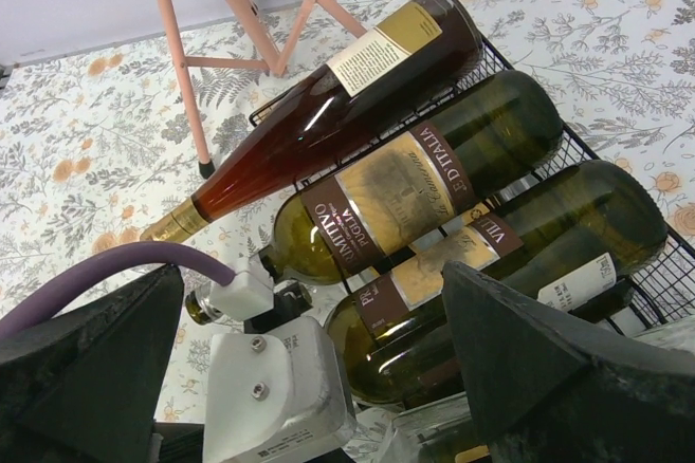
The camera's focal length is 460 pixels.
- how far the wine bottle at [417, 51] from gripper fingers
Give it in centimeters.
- 24.2 centimeters
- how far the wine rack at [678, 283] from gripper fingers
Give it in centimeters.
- 37.4 centimeters
